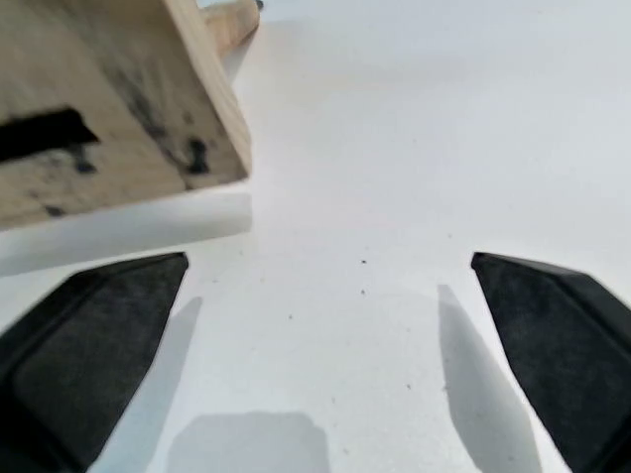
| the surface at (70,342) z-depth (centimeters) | 6 |
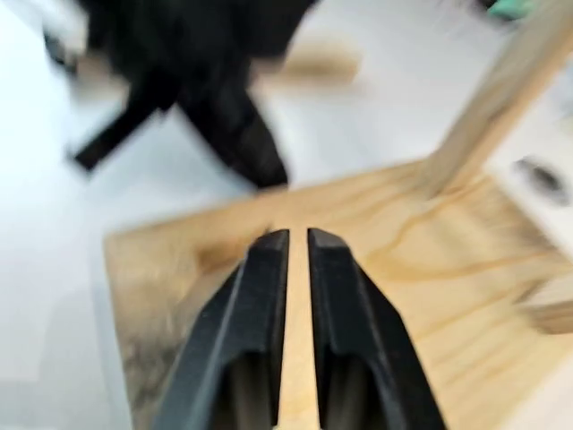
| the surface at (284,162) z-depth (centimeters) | 16 |
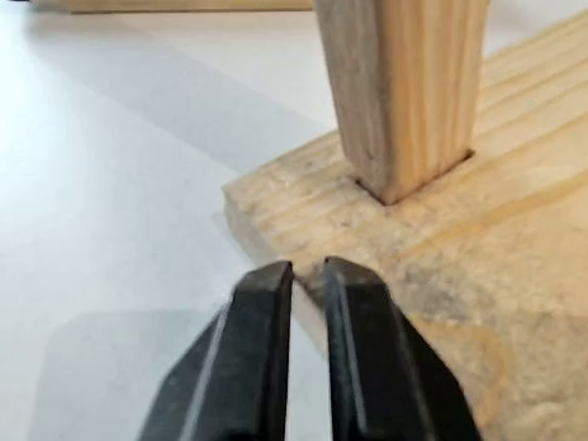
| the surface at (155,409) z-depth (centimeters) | 6 |
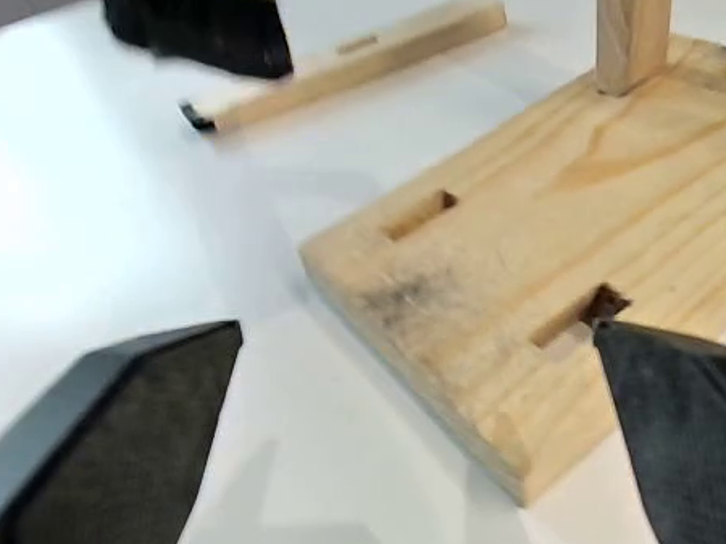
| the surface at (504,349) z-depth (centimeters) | 15 |
